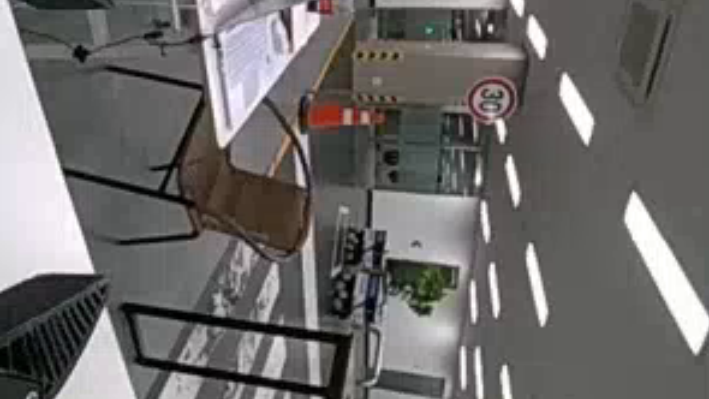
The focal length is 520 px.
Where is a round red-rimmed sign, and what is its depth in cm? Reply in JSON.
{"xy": [491, 102], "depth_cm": 490.2}
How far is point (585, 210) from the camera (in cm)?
487.5
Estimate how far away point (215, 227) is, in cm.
189.7
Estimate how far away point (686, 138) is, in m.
3.193
